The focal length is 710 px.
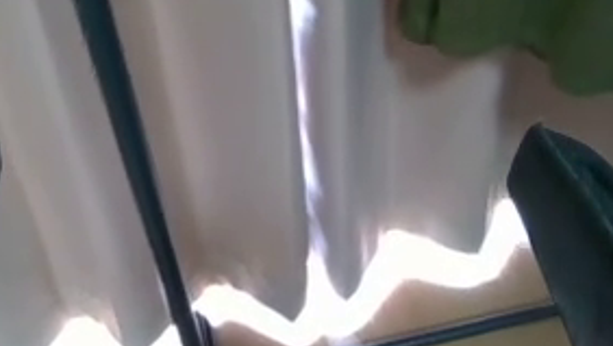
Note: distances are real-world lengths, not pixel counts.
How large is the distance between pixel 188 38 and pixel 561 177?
0.541m

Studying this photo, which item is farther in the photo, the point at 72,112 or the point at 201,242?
the point at 201,242

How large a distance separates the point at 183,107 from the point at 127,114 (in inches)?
10.73

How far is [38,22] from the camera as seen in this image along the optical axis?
22.32 inches

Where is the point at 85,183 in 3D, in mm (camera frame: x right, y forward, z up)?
(-229, 711, -10)

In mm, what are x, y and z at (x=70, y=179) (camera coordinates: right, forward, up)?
(-247, 715, -6)

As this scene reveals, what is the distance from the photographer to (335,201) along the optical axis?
816 mm

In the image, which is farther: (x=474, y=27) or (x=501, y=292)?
(x=501, y=292)

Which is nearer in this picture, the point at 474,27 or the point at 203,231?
the point at 474,27

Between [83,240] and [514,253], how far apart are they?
1.851 feet

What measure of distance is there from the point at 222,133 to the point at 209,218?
0.146 meters

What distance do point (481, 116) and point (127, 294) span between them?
45.5 centimetres

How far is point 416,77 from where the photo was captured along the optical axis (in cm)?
76.4

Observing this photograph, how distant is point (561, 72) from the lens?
62.9 centimetres

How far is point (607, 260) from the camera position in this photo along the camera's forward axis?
0.132 m

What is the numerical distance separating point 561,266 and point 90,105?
56.5 centimetres

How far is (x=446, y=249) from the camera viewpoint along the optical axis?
3.180 ft

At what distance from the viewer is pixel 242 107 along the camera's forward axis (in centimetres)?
70.0

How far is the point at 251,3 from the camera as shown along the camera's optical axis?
61.3 cm

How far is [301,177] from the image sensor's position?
2.520 feet

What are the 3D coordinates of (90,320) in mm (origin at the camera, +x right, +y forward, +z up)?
(-287, 906, -195)
